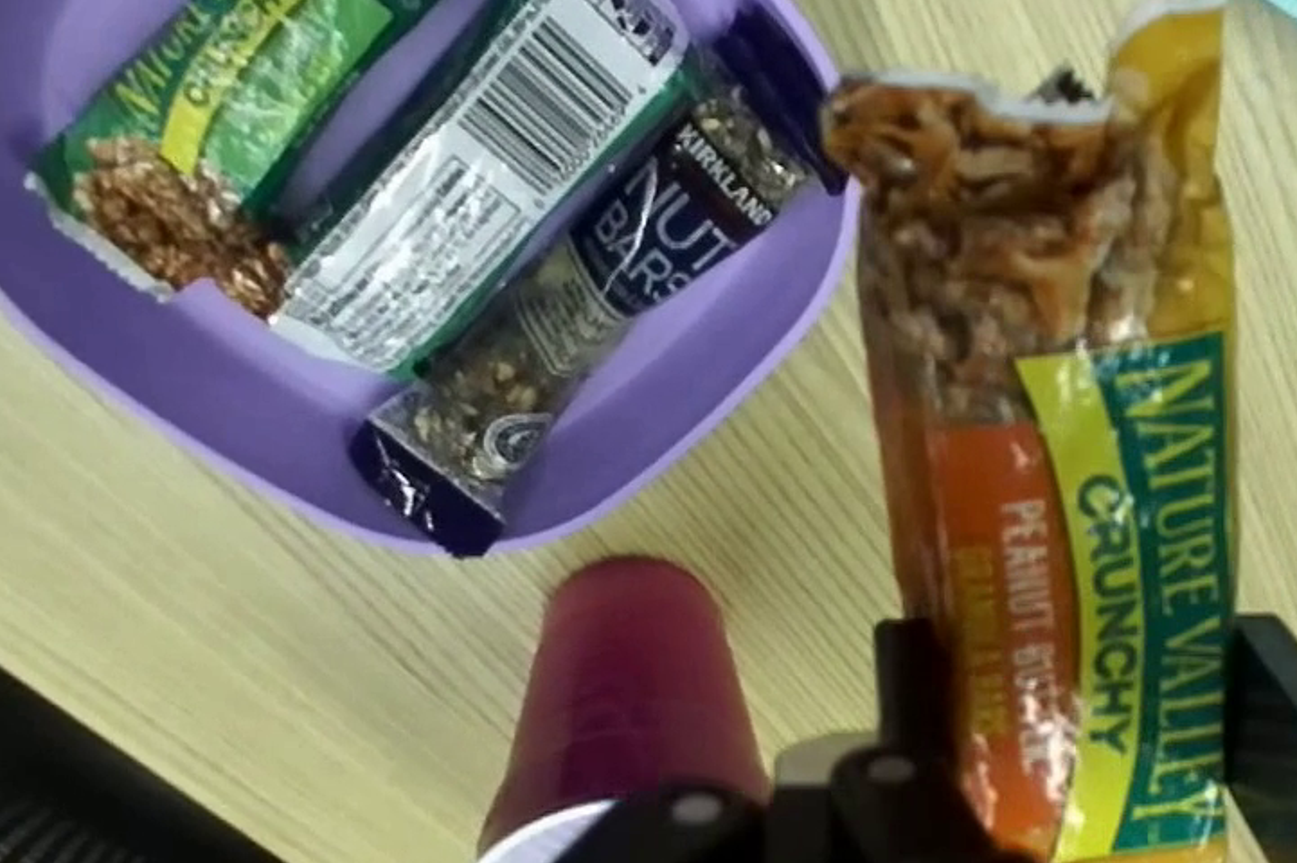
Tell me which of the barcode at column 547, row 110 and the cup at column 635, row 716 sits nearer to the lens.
barcode
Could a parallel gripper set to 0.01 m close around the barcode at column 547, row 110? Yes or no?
no
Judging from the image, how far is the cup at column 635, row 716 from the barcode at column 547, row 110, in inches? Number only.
5.9
